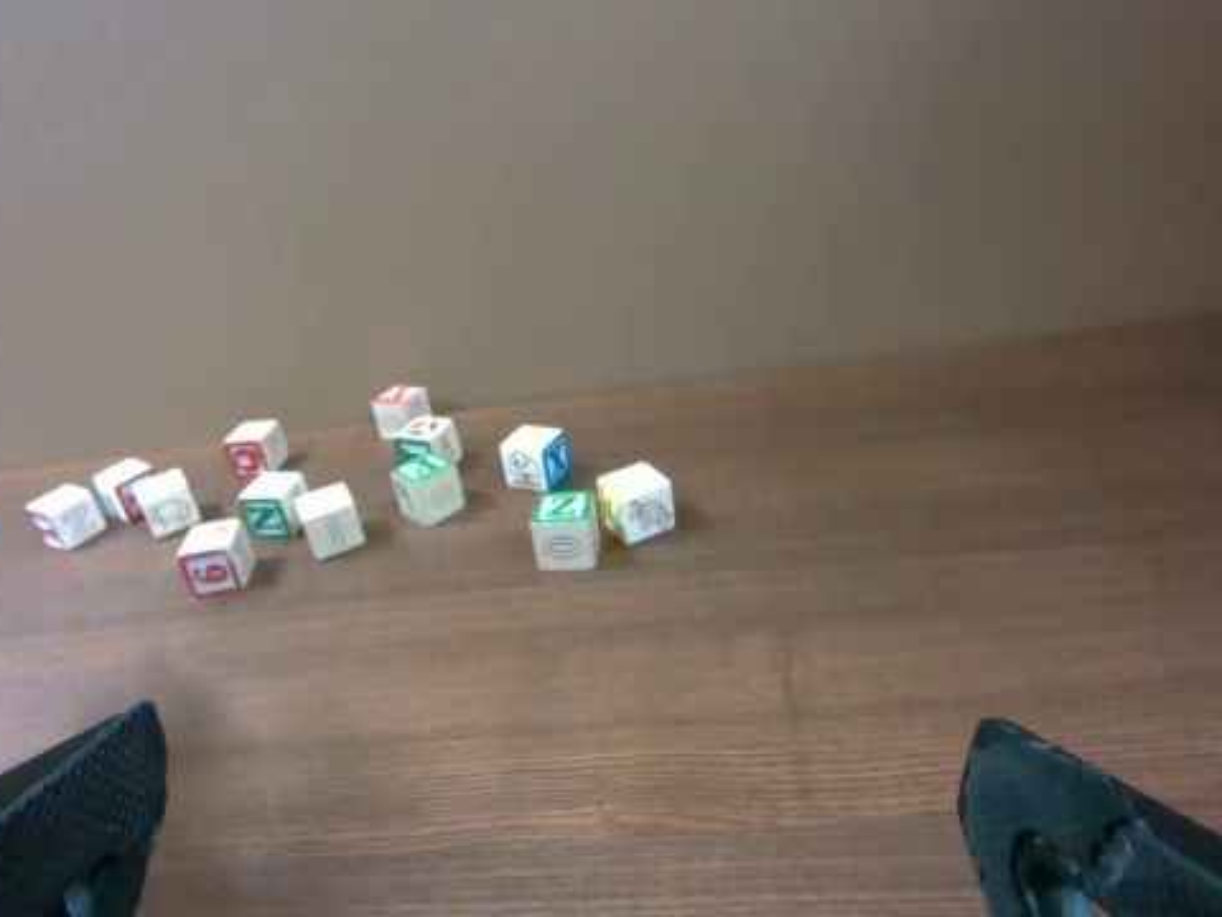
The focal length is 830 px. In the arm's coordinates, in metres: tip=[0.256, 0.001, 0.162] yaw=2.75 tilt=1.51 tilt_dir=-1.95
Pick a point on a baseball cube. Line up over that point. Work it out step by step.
Baseball cube: pixel (632, 492)
Where the gripper would land: below the picture
Error right in the picture ~ 0.013 m
Error up in the picture ~ 0.309 m
Picture right, in the arm's axes = (cos(yaw), sin(yaw)) = (cos(2.75), sin(2.75)) = (-0.924, 0.382)
Picture up, in the arm's axes = (-sin(yaw), cos(yaw)) = (-0.382, -0.924)
Move = error right * picture right + error up * picture up = 0.013 * (-0.924, 0.382) + 0.309 * (-0.382, -0.924) = (-0.130, -0.281) m
Target = tip + move = (0.256, 0.001) + (-0.130, -0.281) = (0.126, -0.280) m
Length of the move = sqrt((-0.130)**2 + (-0.281)**2) = 0.310 m
Lined up before the move (within 0.02 m)? 0.310 >= 0.02, so no
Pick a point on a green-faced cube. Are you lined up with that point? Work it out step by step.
Green-faced cube: pixel (563, 526)
Where the gripper would land: below the picture
Error right in the picture ~ -0.024 m
Error up in the picture ~ 0.290 m
Picture right, in the arm's axes = (cos(yaw), sin(yaw)) = (cos(2.75), sin(2.75)) = (-0.924, 0.382)
Picture up, in the arm's axes = (-sin(yaw), cos(yaw)) = (-0.382, -0.924)
Move = error right * picture right + error up * picture up = -0.024 * (-0.924, 0.382) + 0.290 * (-0.382, -0.924) = (-0.089, -0.277) m
Target = tip + move = (0.256, 0.001) + (-0.089, -0.277) = (0.167, -0.276) m
Length of the move = sqrt((-0.089)**2 + (-0.277)**2) = 0.291 m
Lined up (within 0.02 m)? 0.291 >= 0.02, so no
